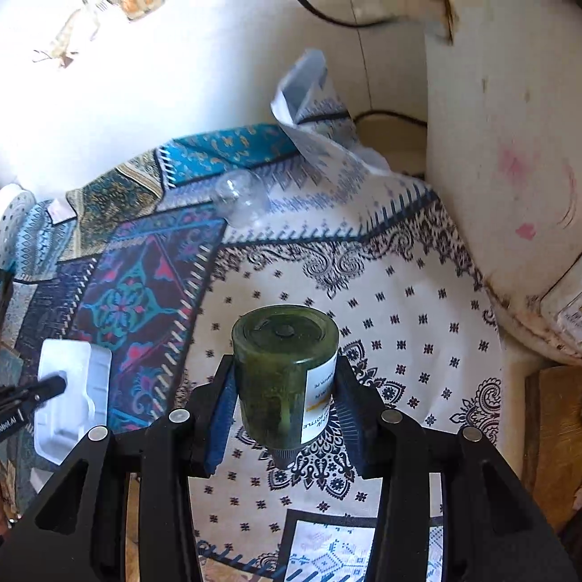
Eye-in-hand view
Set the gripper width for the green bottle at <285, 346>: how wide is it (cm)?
Probably around 3.8 cm.
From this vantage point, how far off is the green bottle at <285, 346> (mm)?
Approximately 99 mm.
